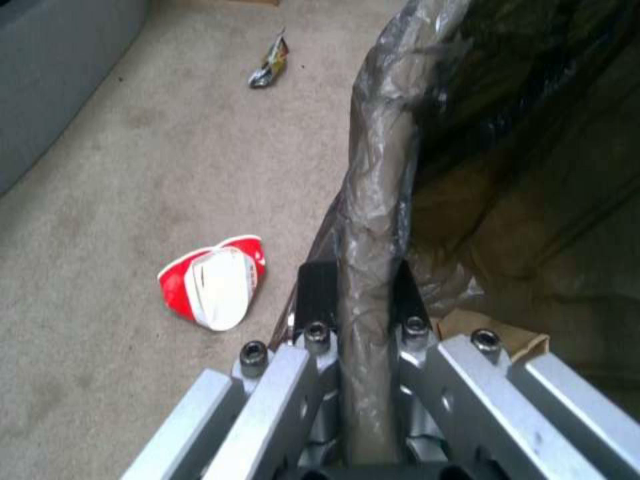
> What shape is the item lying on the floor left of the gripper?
It's been crushed flat into an irregular, roughly triangular shape.
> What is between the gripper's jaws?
The rim of a container or bag covered in translucent dark plastic is between the jaws.
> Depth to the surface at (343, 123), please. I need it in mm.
approximately 794 mm
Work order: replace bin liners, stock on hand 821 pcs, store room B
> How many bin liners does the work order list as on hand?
821 pcs
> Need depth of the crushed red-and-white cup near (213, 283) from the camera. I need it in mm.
approximately 478 mm
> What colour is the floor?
The floor is a greyish beige.
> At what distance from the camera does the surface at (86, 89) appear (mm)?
approximately 760 mm
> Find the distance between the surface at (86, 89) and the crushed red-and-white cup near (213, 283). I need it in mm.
approximately 571 mm
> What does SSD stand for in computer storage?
Solid-state drive
